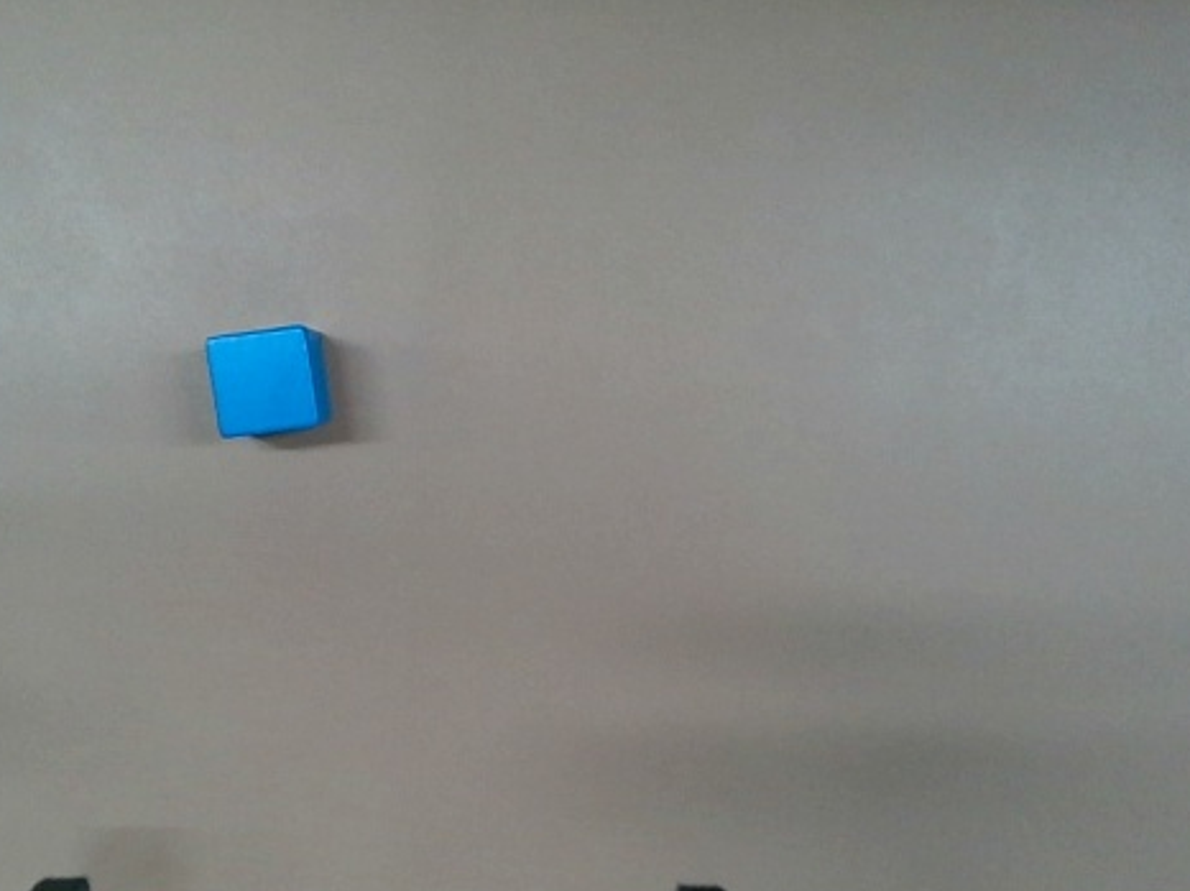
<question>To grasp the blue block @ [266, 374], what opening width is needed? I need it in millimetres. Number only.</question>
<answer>54</answer>
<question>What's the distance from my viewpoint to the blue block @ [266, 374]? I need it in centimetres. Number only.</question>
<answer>47.8</answer>
